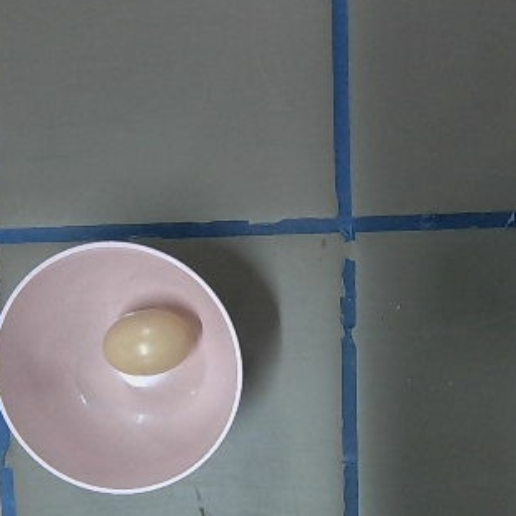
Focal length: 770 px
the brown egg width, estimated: 2.2 inches
